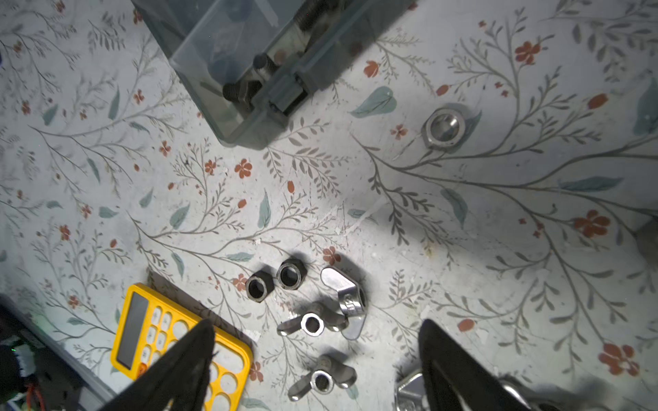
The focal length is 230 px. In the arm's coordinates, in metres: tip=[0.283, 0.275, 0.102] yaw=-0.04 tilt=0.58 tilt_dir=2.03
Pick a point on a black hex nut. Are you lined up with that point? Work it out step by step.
Black hex nut: at (259, 284)
Where the gripper would land: (346, 278)
Error right in the picture ≈ -0.078 m
Error up in the picture ≈ -0.014 m
Picture right, in the arm's axes = (cos(yaw), sin(yaw)) = (cos(-0.04), sin(-0.04)) = (0.999, -0.040)
Picture up, in the arm's axes = (-sin(yaw), cos(yaw)) = (0.040, 0.999)
Move = error right × picture right + error up × picture up = -0.078 × (0.999, -0.040) + (-0.014) × (0.040, 0.999) = (-0.078, -0.011) m
Target = tip + move = (0.283, 0.275) + (-0.078, -0.011) = (0.205, 0.264) m
Distance to move = √((-0.078)² + (-0.011)²) = 0.079 m
Lined up (within 0.02 m)? 0.079 ≥ 0.02, so no
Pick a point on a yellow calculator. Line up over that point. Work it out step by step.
Yellow calculator: at (154, 323)
Where the gripper would land: (346, 278)
Error right in the picture ≈ -0.180 m
Error up in the picture ≈ -0.052 m
Picture right, in the arm's axes = (cos(yaw), sin(yaw)) = (cos(-0.04), sin(-0.04)) = (0.999, -0.040)
Picture up, in the arm's axes = (-sin(yaw), cos(yaw)) = (0.040, 0.999)
Move = error right × picture right + error up × picture up = -0.180 × (0.999, -0.040) + (-0.052) × (0.040, 0.999) = (-0.182, -0.045) m
Target = tip + move = (0.283, 0.275) + (-0.182, -0.045) = (0.101, 0.230) m
Distance to move = √((-0.182)² + (-0.045)²) = 0.187 m
Lined up before moving (within 0.02 m)? 0.187 ≥ 0.02, so no
